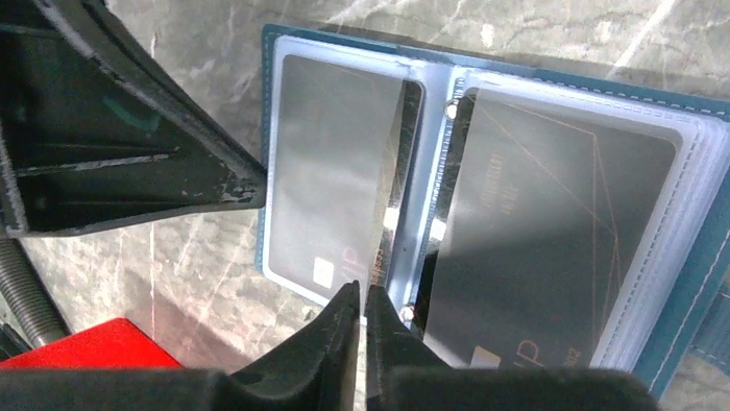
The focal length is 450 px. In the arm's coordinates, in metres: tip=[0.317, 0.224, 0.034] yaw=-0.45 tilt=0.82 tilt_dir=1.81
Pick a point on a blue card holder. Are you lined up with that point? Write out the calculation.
Blue card holder: pixel (713, 322)
Spot straight below the gripper: (376, 286)
Offset right in the picture ≈ 0.094 m
Offset up in the picture ≈ 0.007 m (measured in the arm's xy plane; from this camera angle, the point appears below the landing spot)
Picture right, in the arm's axes = (cos(yaw), sin(yaw)) = (cos(-0.45), sin(-0.45)) = (0.900, -0.435)
Picture up, in the arm's axes = (-sin(yaw), cos(yaw)) = (0.435, 0.900)
Move = offset right * picture right + offset up * picture up = 0.094 * (0.900, -0.435) + 0.007 * (0.435, 0.900) = (0.088, -0.035) m
New position = tip + move = (0.317, 0.224) + (0.088, -0.035) = (0.405, 0.189) m
Length of the move = sqrt(0.088^2 + (-0.035)^2) = 0.095 m
Lined up (within 0.02 m)? 0.095 >= 0.02, so no
